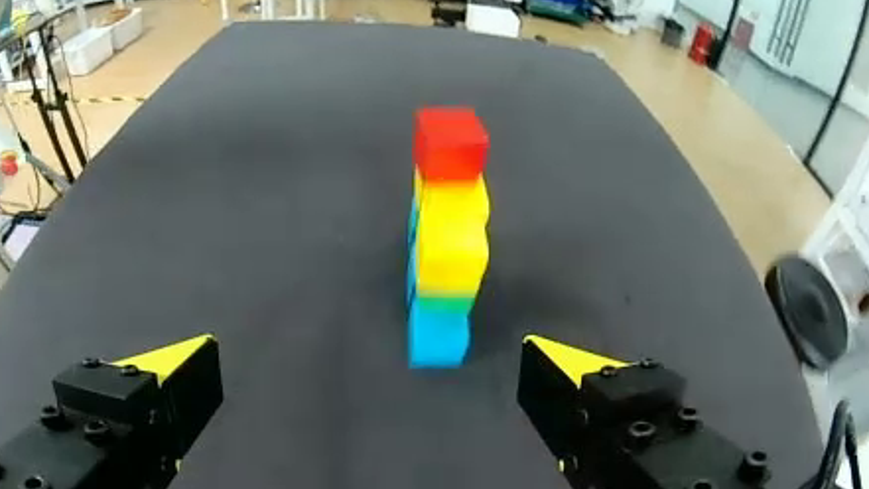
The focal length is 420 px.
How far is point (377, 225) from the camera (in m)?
0.31
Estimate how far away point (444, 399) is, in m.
0.21
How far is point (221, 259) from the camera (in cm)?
27.9
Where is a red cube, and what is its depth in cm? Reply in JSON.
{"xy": [454, 140], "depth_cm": 19.8}
